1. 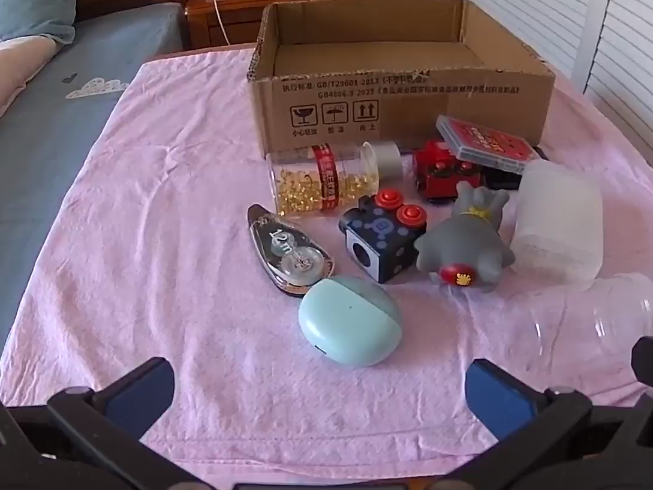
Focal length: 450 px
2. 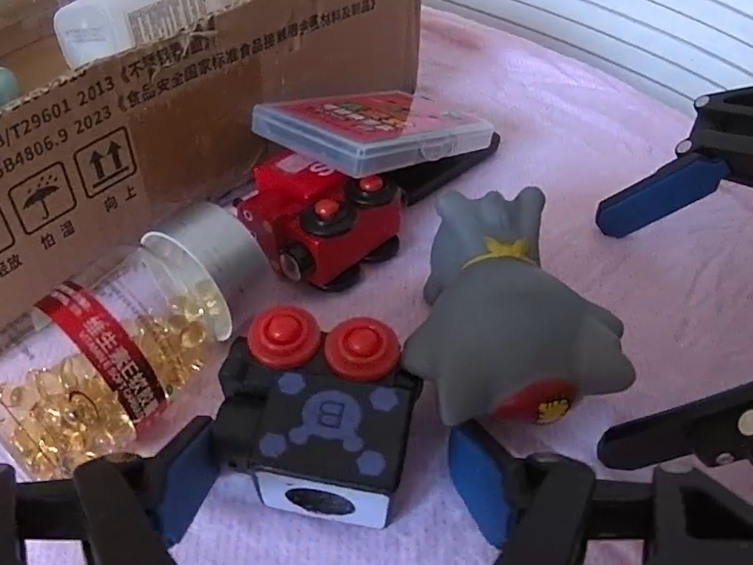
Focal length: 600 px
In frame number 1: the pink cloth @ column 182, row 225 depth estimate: 32 centimeters
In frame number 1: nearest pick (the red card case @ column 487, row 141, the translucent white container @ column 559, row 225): the translucent white container
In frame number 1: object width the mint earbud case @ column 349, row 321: 6 centimeters
